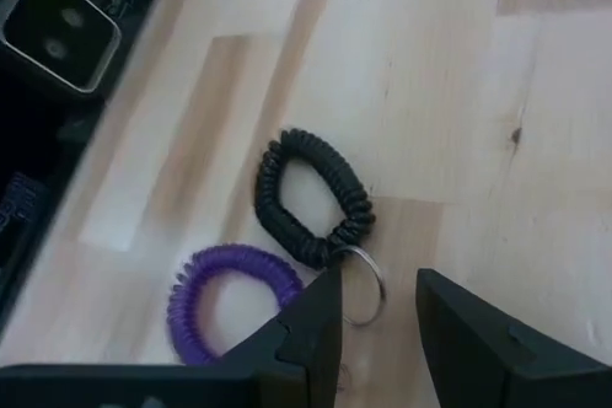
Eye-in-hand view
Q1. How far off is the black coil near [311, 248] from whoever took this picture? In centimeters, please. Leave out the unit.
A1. 13

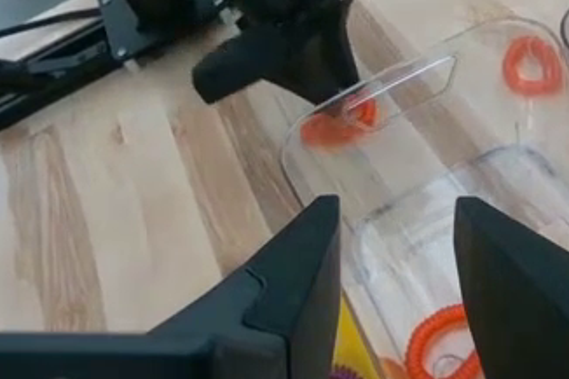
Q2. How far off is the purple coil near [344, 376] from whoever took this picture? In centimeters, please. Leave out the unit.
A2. 32

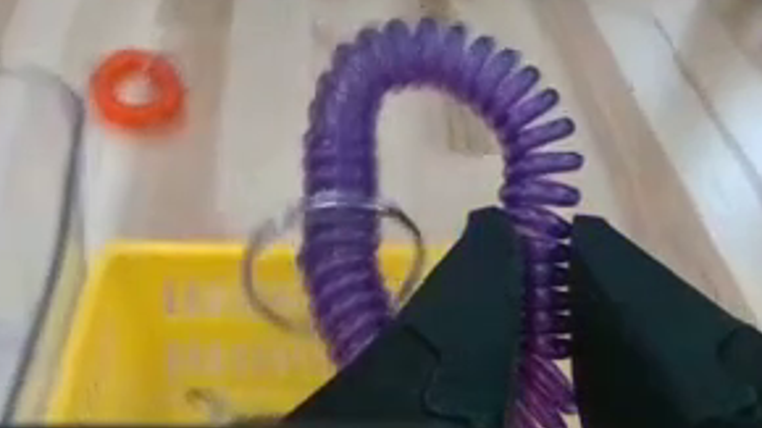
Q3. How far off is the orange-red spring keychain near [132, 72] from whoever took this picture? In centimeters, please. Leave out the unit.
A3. 43

